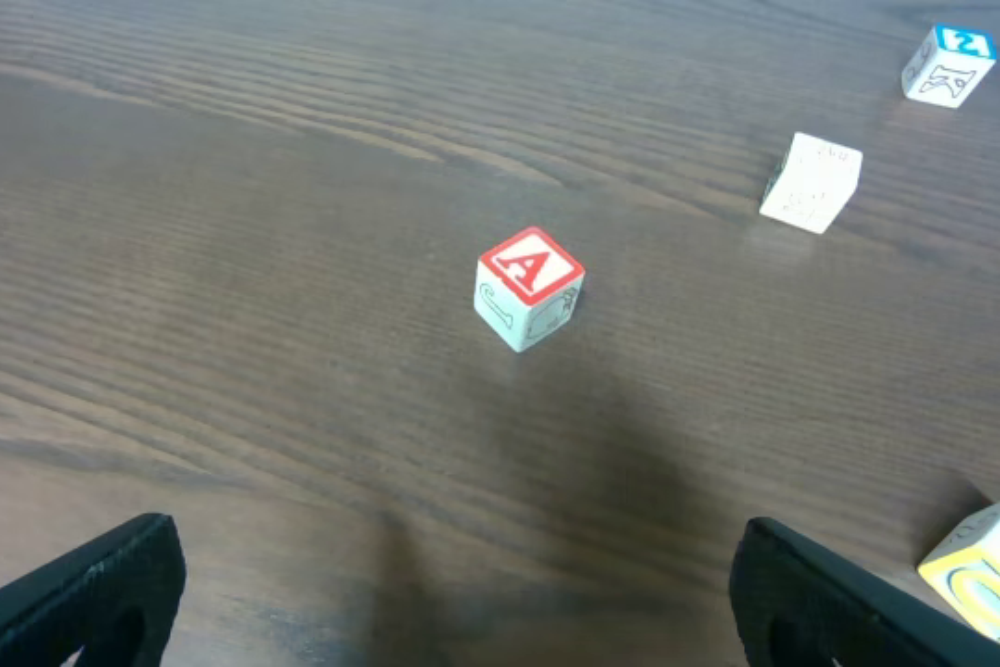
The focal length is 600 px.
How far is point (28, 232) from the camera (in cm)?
26.6
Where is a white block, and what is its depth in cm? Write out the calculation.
Pixel: (943, 73)
Edges: (921, 47), (976, 85)
Apparent span = sqrt((976 - 921)^2 + (85 - 47)^2) = 67 px
Physical span ≈ 3.6 cm
Depth = focal length * physical span / apparent span = 600 * 3.6 / 67 = 32.2 cm
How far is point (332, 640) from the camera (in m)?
0.179
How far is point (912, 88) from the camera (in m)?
0.345
